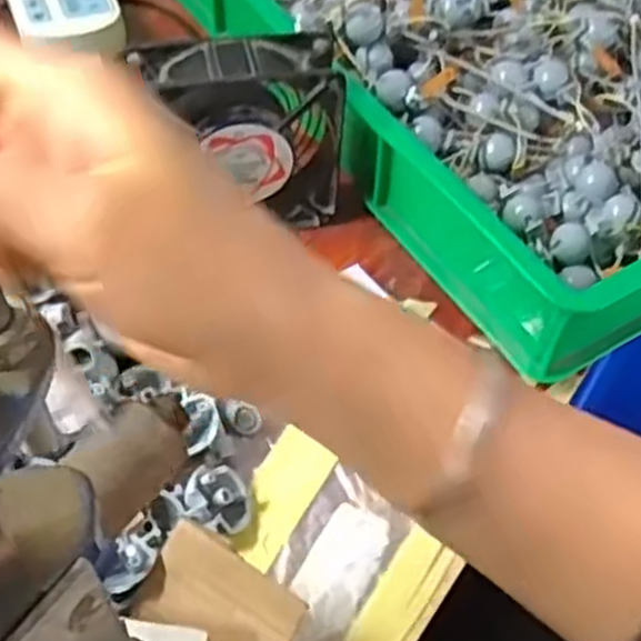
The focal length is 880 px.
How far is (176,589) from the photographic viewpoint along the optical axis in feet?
1.283

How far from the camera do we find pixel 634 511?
0.264m

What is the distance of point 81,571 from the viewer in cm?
19.6

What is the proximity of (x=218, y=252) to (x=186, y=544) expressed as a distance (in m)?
0.216

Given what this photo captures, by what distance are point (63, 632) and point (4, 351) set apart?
0.278 feet

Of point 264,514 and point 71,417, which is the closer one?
point 71,417

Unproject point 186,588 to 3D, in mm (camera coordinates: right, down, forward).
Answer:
(-61, 122, 390)

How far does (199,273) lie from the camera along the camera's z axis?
0.695 ft

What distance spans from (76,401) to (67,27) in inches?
20.31

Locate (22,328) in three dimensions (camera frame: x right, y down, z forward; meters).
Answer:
(-0.051, 0.002, 0.151)

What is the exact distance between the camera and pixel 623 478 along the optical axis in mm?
265

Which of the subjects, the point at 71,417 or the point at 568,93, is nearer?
the point at 71,417

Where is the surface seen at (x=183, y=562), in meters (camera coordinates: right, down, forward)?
(-0.062, 0.110, 0.392)

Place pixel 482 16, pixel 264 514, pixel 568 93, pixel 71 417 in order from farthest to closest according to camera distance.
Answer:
pixel 482 16
pixel 568 93
pixel 264 514
pixel 71 417

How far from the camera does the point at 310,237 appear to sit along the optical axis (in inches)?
23.37

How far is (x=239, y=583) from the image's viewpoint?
1.260ft

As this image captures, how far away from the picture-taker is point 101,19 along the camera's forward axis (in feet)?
2.296

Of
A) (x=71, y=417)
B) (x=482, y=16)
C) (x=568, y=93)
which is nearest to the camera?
(x=71, y=417)

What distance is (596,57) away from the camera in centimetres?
63.4

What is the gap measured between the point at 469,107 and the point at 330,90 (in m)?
0.127

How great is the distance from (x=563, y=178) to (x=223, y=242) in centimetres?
41.6

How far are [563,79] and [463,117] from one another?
0.070 m
